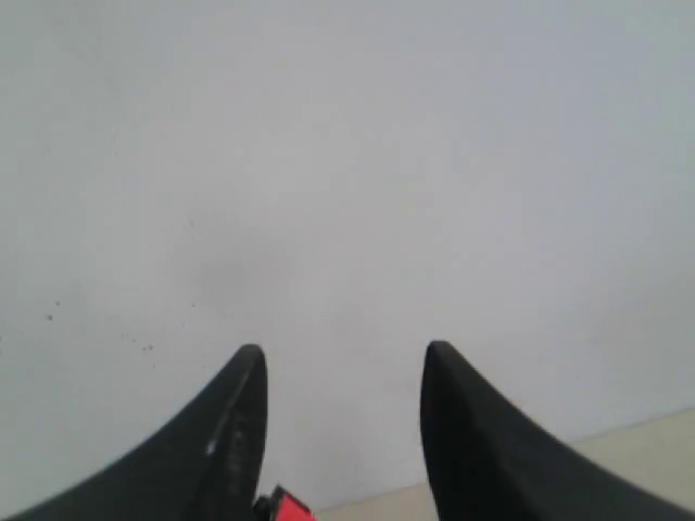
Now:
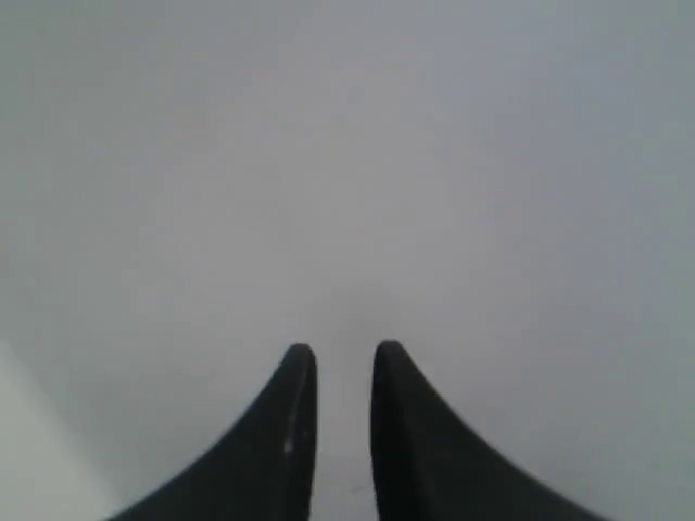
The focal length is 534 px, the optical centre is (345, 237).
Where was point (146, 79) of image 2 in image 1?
out of view
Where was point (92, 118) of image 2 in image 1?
out of view
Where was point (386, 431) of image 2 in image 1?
on the gripper
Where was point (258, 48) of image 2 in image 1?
out of view
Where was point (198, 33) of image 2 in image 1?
out of view
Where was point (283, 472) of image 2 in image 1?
on the gripper
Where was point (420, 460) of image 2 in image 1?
on the gripper
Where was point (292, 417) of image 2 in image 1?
on the gripper
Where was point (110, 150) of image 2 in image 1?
out of view
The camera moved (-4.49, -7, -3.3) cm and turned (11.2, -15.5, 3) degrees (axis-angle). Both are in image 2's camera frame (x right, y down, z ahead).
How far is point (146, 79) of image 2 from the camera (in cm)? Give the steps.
Same point in image 1: out of view, so can't triangulate
Depth ~ 32.4 cm
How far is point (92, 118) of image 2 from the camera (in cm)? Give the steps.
Same point in image 1: out of view, so can't triangulate
Depth ~ 32.6 cm
